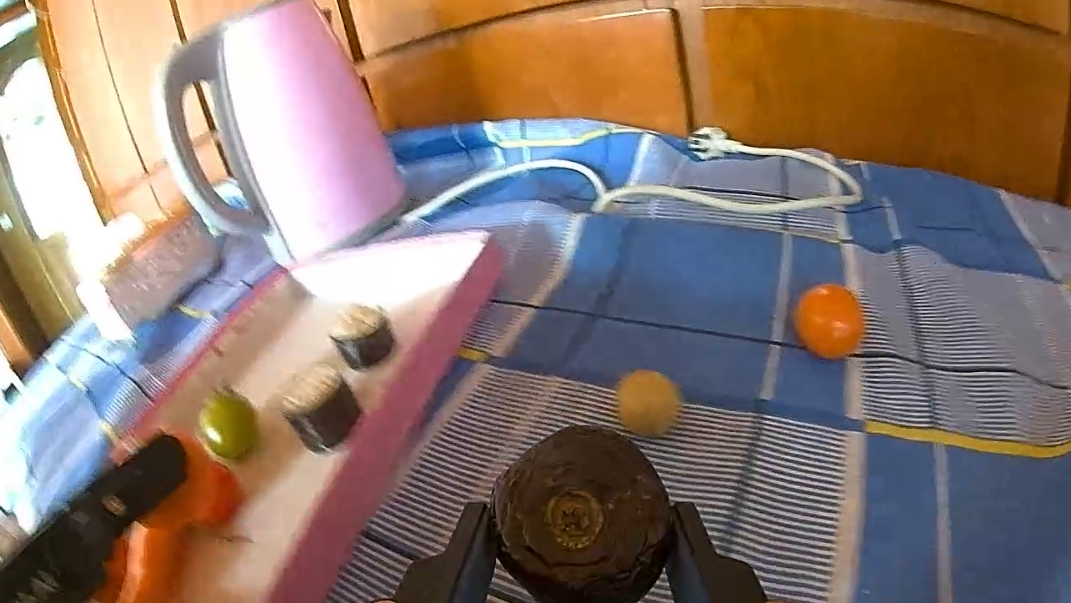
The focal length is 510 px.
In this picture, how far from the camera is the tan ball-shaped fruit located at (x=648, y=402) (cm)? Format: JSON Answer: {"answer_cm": 19.7}
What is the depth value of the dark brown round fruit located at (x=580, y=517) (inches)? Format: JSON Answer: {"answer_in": 4.2}
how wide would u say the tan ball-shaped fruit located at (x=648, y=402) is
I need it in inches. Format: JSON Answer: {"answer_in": 1.0}
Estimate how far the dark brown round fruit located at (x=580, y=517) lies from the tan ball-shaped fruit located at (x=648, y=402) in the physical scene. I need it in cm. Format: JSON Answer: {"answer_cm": 9.6}
